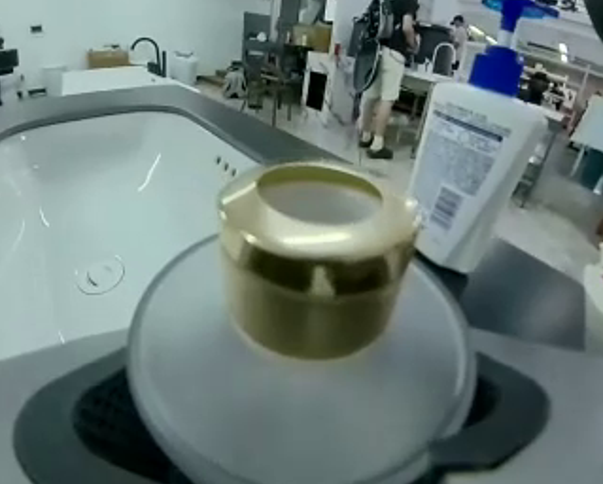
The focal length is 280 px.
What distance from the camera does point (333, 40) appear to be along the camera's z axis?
10.888 ft

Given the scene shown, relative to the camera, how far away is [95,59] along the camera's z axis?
3.17 metres

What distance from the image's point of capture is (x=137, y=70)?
1991 mm

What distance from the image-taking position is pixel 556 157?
2135 millimetres

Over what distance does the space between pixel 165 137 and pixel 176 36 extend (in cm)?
551.6

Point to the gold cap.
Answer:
(314, 256)

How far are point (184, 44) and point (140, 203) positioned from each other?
5.65 meters

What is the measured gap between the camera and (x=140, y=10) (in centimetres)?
345.0

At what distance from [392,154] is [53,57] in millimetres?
5338

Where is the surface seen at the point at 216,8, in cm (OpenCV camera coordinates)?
(-164.9, -440.1, 417.2)

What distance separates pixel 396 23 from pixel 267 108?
2.09 m

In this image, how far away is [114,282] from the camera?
1.073 ft

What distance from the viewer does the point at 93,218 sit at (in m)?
0.36

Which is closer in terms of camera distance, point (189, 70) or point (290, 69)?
point (290, 69)

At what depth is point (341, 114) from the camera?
3235 mm

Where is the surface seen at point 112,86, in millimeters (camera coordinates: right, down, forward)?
(-1246, -968, 1461)

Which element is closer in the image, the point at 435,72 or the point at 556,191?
the point at 556,191

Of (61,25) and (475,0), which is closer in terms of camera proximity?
(61,25)

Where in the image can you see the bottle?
[303,348]
